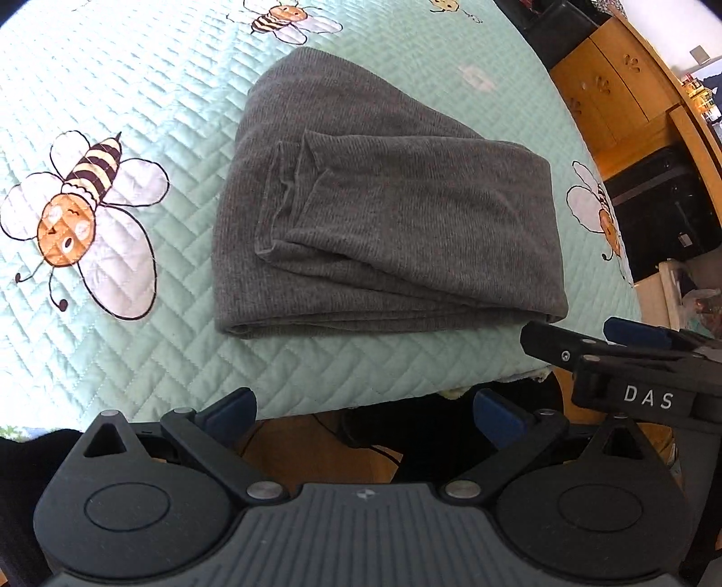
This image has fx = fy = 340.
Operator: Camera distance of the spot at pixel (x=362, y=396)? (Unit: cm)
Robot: Approx. 21.9 centimeters
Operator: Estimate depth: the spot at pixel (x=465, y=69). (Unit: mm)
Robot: Approx. 342 millimeters
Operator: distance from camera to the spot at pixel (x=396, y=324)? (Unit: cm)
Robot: Approx. 22.2 centimeters
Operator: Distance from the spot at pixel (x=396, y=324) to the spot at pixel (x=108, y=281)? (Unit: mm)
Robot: Approx. 193 millimeters
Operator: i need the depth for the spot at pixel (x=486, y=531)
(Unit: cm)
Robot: Approx. 4.9 centimeters
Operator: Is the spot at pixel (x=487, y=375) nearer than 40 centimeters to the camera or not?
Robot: Yes
